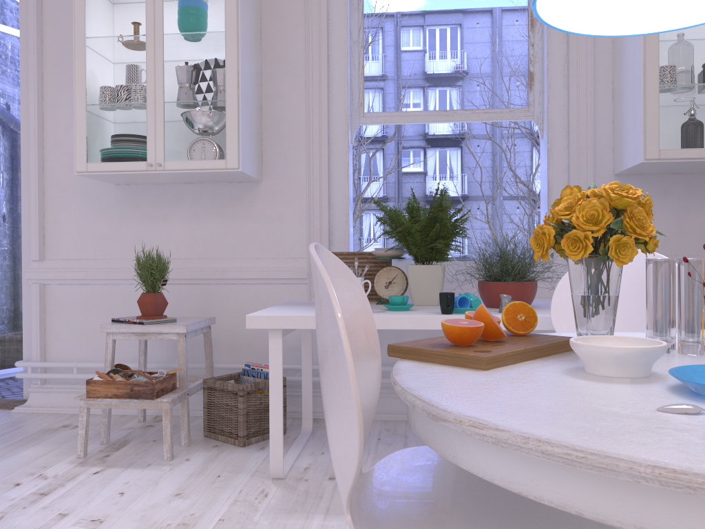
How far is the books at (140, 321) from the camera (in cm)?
284.2
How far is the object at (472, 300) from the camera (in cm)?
225.3
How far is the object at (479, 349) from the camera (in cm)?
121.9
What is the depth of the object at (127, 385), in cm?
259.8
